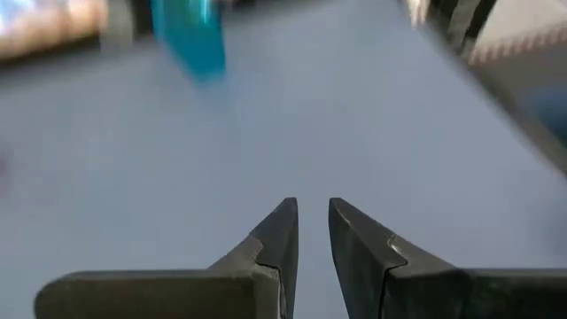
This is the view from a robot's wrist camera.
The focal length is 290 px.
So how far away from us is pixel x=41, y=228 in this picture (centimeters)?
~29.7 cm
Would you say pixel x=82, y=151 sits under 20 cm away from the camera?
no
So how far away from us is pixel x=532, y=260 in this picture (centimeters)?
~21.8 cm
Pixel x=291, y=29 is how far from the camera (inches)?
~16.7 in
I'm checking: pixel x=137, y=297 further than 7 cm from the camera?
no
